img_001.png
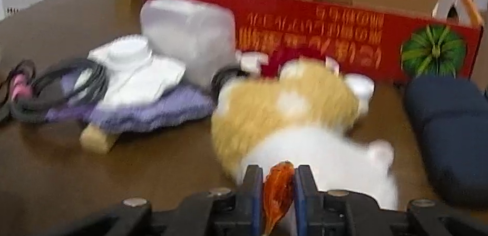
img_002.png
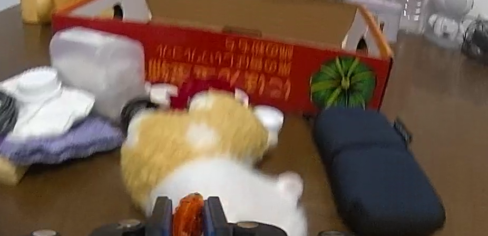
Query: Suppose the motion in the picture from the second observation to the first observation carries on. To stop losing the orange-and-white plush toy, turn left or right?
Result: right
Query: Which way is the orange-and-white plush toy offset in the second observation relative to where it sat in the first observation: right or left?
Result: left
